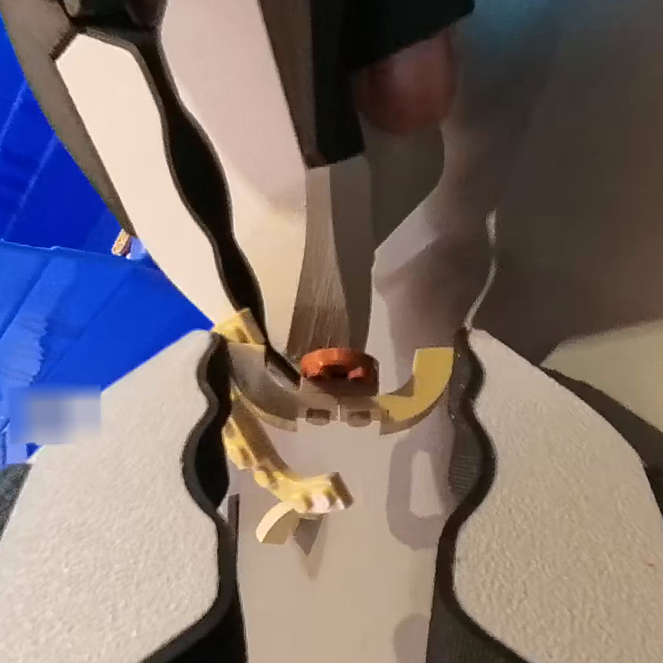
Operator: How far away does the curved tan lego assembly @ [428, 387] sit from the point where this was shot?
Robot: About 133 mm
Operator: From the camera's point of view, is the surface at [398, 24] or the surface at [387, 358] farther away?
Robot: The surface at [387, 358]
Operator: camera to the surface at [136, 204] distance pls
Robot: About 153 mm
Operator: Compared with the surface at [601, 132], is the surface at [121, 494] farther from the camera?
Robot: No
